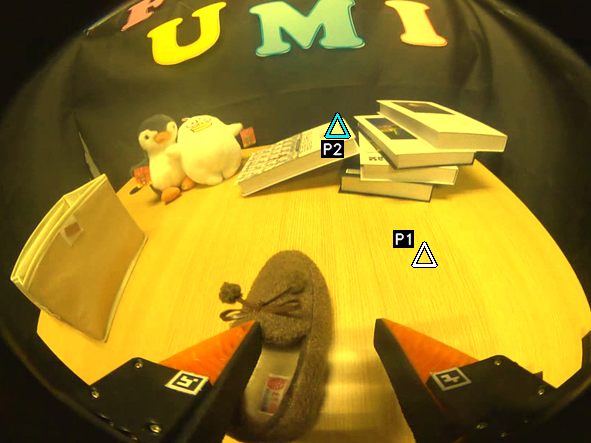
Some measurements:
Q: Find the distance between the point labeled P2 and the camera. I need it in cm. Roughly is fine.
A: 47 centimeters
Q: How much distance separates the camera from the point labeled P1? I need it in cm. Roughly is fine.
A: 26 centimeters
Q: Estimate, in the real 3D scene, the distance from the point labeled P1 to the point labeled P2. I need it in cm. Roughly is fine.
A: 37 centimeters
